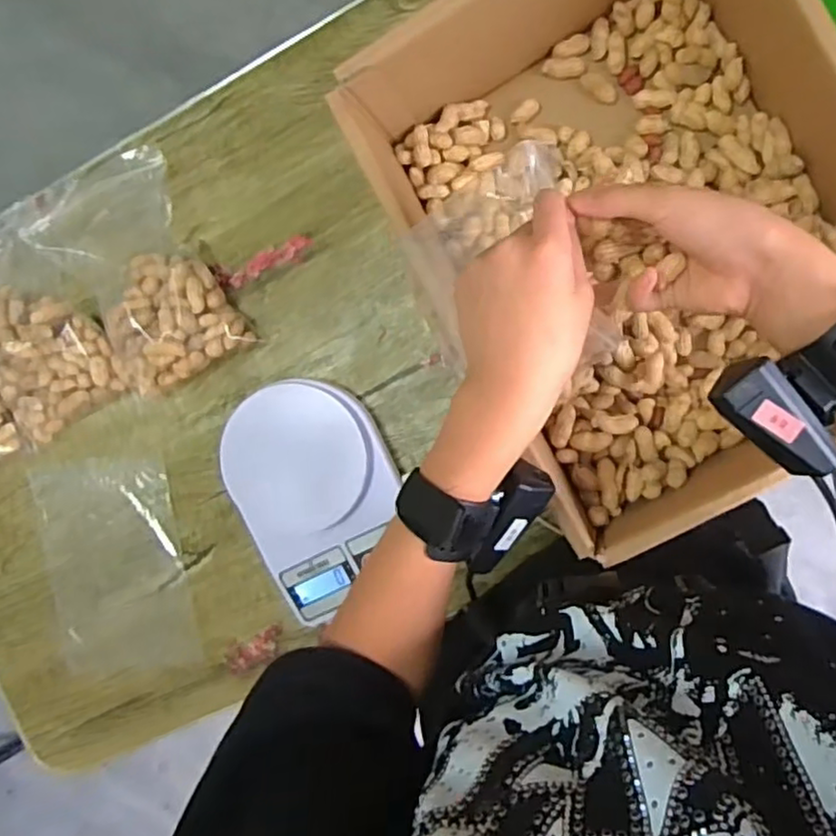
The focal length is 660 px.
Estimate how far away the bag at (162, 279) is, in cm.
61.9
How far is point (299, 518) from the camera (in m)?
0.586
